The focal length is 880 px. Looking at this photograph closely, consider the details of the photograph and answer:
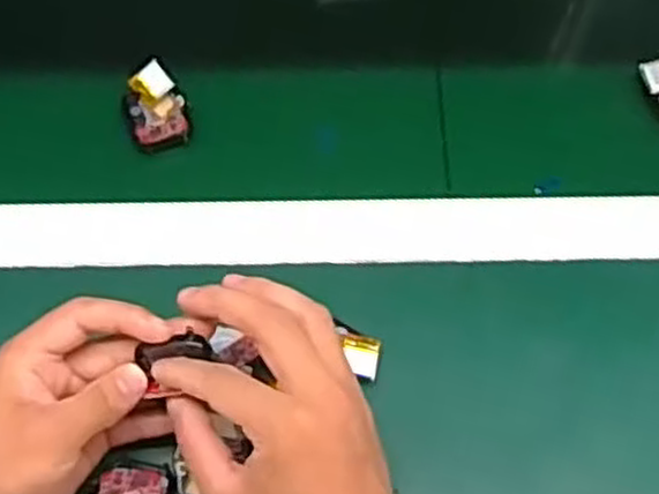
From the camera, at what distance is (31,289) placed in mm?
485

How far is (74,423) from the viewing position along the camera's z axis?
1.255ft

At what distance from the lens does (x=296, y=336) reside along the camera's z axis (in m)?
0.375

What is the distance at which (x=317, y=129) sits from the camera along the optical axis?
0.551 meters

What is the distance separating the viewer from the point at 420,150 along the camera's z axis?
540 millimetres

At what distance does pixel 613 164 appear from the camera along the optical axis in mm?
548

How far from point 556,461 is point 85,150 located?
0.331m

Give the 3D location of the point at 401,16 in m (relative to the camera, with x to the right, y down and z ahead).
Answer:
(0.101, -0.332, 1.359)

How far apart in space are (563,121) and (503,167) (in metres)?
0.048

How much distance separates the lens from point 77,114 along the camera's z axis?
544 mm

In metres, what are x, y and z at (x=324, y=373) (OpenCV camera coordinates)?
(-0.002, 0.054, 0.369)

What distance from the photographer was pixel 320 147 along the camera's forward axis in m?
0.552

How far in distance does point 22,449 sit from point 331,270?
0.205 metres

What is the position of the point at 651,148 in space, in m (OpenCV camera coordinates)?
(0.190, -0.056, 0.549)

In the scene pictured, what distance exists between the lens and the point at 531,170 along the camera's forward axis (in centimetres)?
54.5
